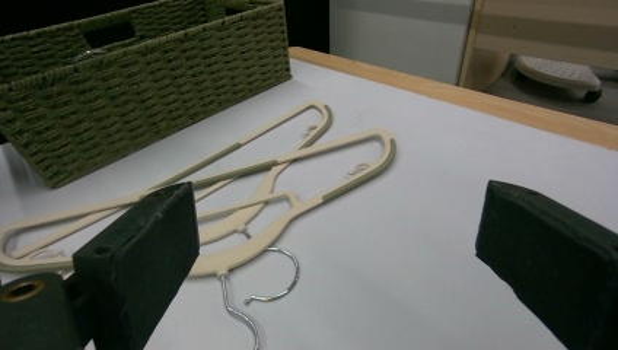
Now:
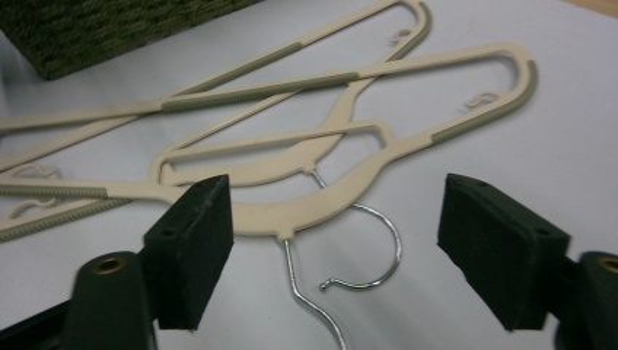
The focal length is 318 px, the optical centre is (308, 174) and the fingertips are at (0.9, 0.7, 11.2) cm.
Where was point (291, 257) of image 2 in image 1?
[225, 285]
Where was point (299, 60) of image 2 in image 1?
[238, 155]
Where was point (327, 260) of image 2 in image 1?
[250, 285]
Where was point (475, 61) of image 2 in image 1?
[360, 143]
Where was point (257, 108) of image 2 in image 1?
[207, 192]
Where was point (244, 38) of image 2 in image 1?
[200, 143]
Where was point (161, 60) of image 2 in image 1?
[138, 165]
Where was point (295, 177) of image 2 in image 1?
[232, 235]
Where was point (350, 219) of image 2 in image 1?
[267, 258]
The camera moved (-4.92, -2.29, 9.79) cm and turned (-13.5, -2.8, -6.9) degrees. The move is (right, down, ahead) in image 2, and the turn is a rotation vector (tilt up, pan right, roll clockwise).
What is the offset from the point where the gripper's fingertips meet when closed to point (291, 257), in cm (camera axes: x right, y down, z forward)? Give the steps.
Match in image 1: (225, 285)
Lens distortion: small
Without the rotation = (225, 285) rotated by (13.5, 2.8, 6.9) degrees = (237, 196)
Disparity in y = 196 - 257 = -61 px
Pixels from centre = 196 - 174 = 22 px
Depth = (focal length * move down - pixels from centre * move ahead) / disparity = (318 * (-2.29) - 22 * 9.79) / (-61) = (-728.22 - 215.38) / (-61) = -943.6 / (-61) = 15.5 cm
Right of the camera = (x - centre x) * depth / focal length = (291 - 308) * 15.5 / 318 = -0.8 cm
Down from the camera = (y - centre y) * depth / focal length = (257 - 174) * 15.5 / 318 = 4.0 cm
Offset = (right, down, depth) - fingertips = (-0.8, 4.0, 15.5) - (0.9, 0.7, 11.2) = (-1.7, 3.3, 4.3) cm
Between the fingers? no
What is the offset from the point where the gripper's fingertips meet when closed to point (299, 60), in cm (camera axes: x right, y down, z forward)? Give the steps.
Match in image 1: (238, 155)
Lens distortion: small
Without the rotation = (238, 155) rotated by (13.5, 2.8, 6.9) degrees = (259, 70)
Disparity in x = 259 - 299 = -40 px
Pixels from centre = 259 - 308 = -49 px
Depth = (focal length * move right - pixels from centre * move ahead) / disparity = (318 * (-4.92) - (-49) * 9.79) / (-40) = (-1564.56 - (-479.71)) / (-40) = -1084.85 / (-40) = 27.1 cm
Right of the camera = (x - centre x) * depth / focal length = (299 - 308) * 27.1 / 318 = -0.8 cm
Down from the camera = (y - centre y) * depth / focal length = (60 - 174) * 27.1 / 318 = -9.7 cm
Offset = (right, down, depth) - fingertips = (-0.8, -9.7, 27.1) - (0.9, 0.7, 11.2) = (-1.7, -10.4, 15.9) cm
Between the fingers? no
